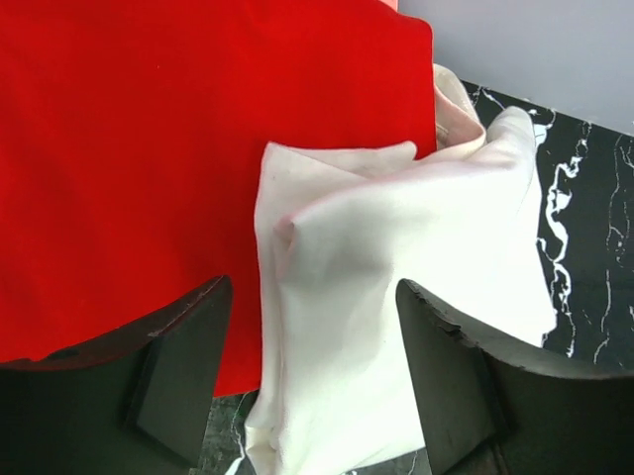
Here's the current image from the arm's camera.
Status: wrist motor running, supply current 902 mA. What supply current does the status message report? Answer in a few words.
902 mA
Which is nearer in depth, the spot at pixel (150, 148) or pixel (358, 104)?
the spot at pixel (150, 148)
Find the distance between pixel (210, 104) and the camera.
166 mm
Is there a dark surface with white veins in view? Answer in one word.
Yes
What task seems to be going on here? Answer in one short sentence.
The gripper seems to be handling or folding pieces of cloth.
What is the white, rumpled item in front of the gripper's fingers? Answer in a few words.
A piece of white fabric
